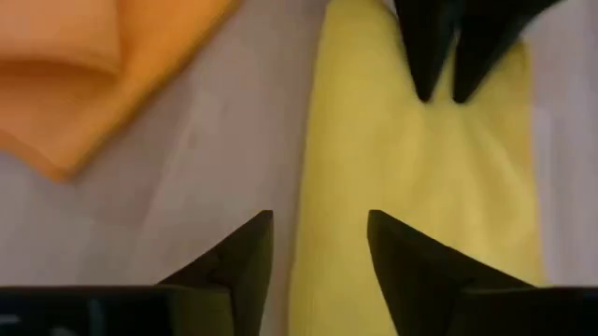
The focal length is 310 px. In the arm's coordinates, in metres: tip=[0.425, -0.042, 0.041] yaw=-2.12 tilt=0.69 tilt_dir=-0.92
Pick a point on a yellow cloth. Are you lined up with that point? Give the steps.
Yellow cloth: at (428, 162)
Spot straight below the gripper: (295, 229)
Offset right in the picture ≈ 0.080 m
Offset up in the picture ≈ 0.041 m
Picture right, in the arm's axes = (cos(yaw), sin(yaw)) = (cos(-2.12), sin(-2.12)) = (-0.522, -0.853)
Picture up, in the arm's axes = (-sin(yaw), cos(yaw)) = (0.853, -0.522)
Move = offset right × picture right + offset up × picture up = 0.080 × (-0.522, -0.853) + 0.041 × (0.853, -0.522) = (-0.007, -0.090) m
New position = tip + move = (0.425, -0.042) + (-0.007, -0.090) = (0.418, -0.132) m
Length of the move = √((-0.007)² + (-0.090)²) = 0.090 m
Lined up (within 0.02 m)? 0.090 ≥ 0.02, so no
